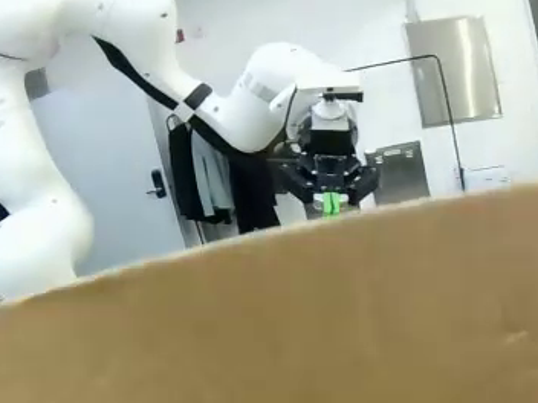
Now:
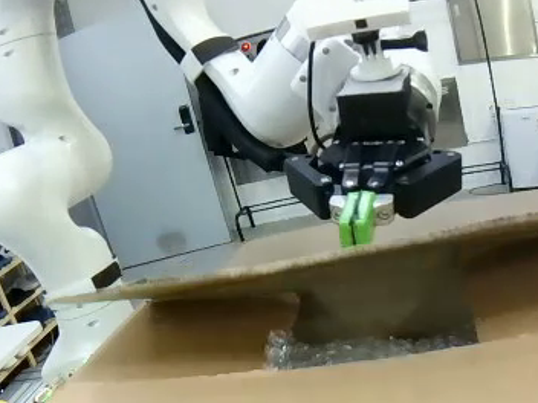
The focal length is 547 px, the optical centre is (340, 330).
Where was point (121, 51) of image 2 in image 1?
[95, 113]
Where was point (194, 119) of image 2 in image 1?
[166, 184]
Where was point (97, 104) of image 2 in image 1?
[70, 166]
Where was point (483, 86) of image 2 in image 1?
[447, 148]
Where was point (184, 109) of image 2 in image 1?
[156, 173]
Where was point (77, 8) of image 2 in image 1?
[52, 68]
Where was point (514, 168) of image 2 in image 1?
hidden
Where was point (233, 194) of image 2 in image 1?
hidden
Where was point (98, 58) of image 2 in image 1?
[73, 120]
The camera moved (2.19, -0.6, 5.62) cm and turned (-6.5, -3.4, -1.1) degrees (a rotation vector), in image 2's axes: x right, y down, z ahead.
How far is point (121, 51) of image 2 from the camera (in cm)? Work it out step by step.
In image 1: (95, 113)
Lens distortion: too large to triangulate
Depth ~ 340.2 cm
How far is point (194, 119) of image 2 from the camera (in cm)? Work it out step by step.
In image 1: (166, 184)
Lens distortion: too large to triangulate
Depth ~ 363.9 cm
